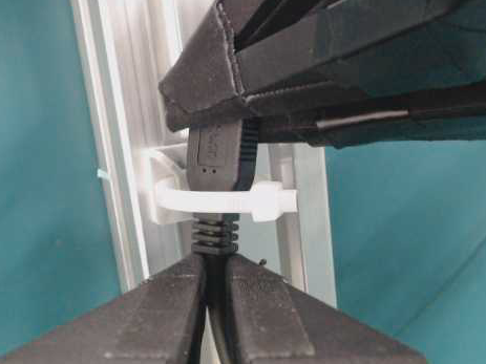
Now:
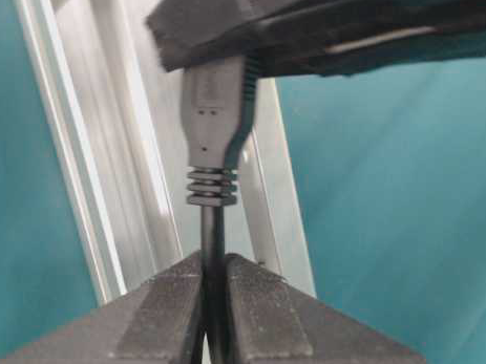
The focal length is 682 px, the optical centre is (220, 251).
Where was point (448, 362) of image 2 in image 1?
[453, 273]
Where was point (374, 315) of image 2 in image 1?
[379, 210]
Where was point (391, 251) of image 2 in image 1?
[404, 145]
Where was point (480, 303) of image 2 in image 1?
out of view
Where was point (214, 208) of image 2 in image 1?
moved
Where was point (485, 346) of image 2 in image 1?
out of view
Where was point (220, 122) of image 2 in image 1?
moved
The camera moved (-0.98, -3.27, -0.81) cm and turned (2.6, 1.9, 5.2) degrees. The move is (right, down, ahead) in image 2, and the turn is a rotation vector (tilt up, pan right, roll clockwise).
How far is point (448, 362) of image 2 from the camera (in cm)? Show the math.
In image 1: (453, 273)
Lens distortion: small
Without the rotation = (453, 273) rotated by (-2.6, -1.9, -5.2) degrees = (431, 284)
Parallax in y = 284 - 362 = -78 px
Pixels from centre = 284 - 251 = 33 px
Depth = (focal length * move down - pixels from centre * move ahead) / parallax = (682 * (-3.27) - 33 * (-0.81)) / (-78) = (-2230.14 - (-26.73)) / (-78) = -2203.41 / (-78) = 28.2 cm
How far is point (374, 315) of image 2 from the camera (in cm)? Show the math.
In image 1: (379, 210)
Lens distortion: small
Without the rotation = (379, 210) rotated by (-2.6, -1.9, -5.2) degrees = (352, 228)
Parallax in y = 228 - 315 = -87 px
Pixels from centre = 228 - 251 = -23 px
Depth = (focal length * move down - pixels from centre * move ahead) / parallax = (682 * (-3.27) - (-23) * (-0.81)) / (-87) = (-2230.14 - 18.63) / (-87) = -2248.77 / (-87) = 25.8 cm
